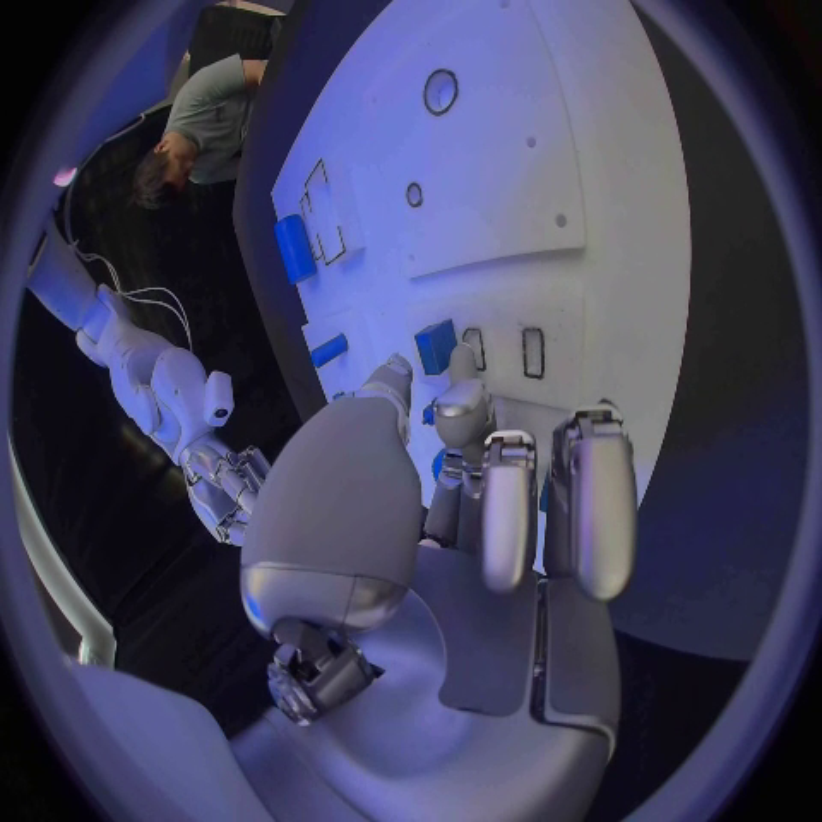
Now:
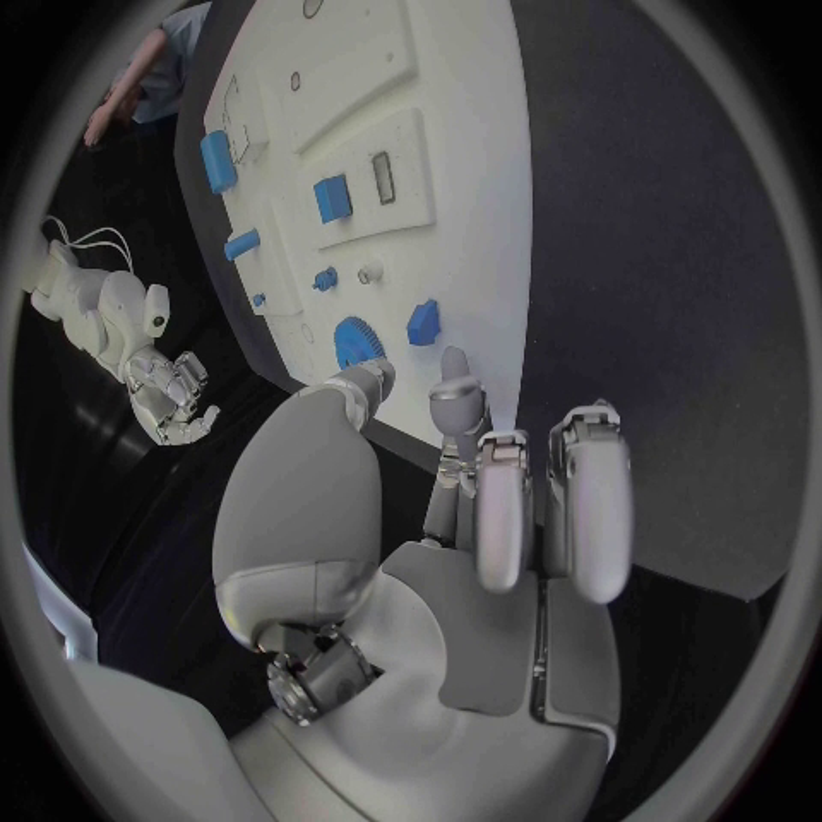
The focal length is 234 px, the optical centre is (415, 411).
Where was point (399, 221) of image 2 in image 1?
[543, 399]
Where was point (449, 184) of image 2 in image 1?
[600, 375]
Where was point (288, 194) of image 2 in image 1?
[392, 315]
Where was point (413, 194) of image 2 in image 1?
[564, 379]
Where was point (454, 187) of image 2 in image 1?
[604, 380]
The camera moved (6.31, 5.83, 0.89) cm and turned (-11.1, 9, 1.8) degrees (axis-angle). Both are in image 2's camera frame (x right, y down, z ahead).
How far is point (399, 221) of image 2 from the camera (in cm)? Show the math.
Match in image 1: (543, 399)
Lens distortion: too large to triangulate
Depth by eye ~ 12.2 cm
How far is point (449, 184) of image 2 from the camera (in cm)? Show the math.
Match in image 1: (600, 375)
Lens distortion: too large to triangulate
Depth by eye ~ 10.1 cm
